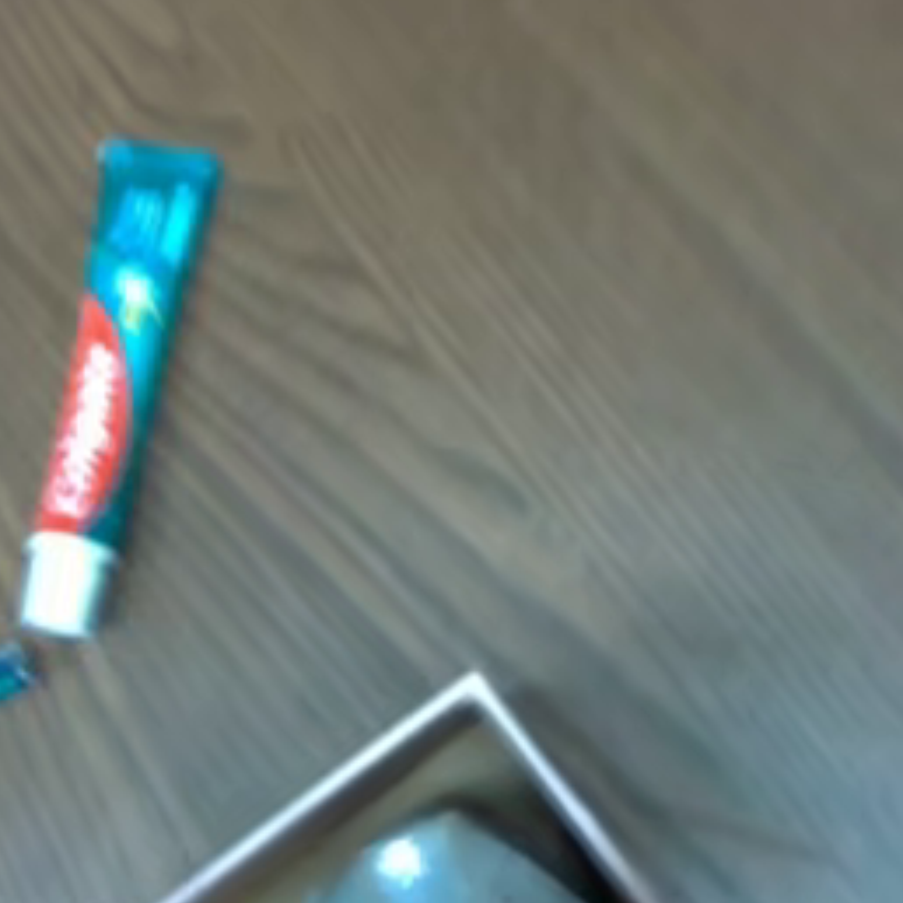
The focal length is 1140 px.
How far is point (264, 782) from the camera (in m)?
0.29
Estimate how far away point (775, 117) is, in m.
0.34
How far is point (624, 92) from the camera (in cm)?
34.5
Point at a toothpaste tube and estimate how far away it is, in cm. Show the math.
Location: (159, 180)
Opposite edges: (33, 627), (165, 148)
Size in pixels = √((165 - 33)² + (627 - 148)²) = 497 px
Real size ≈ 14.6 cm
Depth = focal length · real size / size in pixels = 1140 · 14.6 / 497 = 33.5 cm
